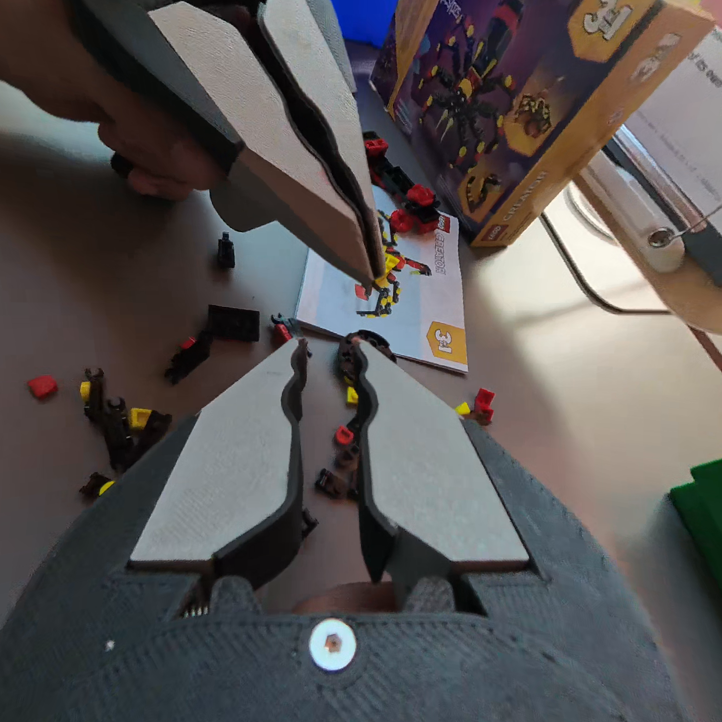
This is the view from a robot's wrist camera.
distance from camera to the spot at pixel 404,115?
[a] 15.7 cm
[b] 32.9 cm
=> [b]
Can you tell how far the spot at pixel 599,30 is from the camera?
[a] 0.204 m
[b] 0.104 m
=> [a]
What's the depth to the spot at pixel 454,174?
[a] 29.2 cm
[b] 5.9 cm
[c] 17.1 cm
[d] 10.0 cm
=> [a]
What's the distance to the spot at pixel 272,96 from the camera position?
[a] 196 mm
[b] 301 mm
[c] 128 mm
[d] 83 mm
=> [c]
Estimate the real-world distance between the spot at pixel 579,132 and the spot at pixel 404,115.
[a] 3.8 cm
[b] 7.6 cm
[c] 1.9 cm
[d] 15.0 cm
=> [d]
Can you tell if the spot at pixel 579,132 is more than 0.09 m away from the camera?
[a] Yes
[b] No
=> [a]
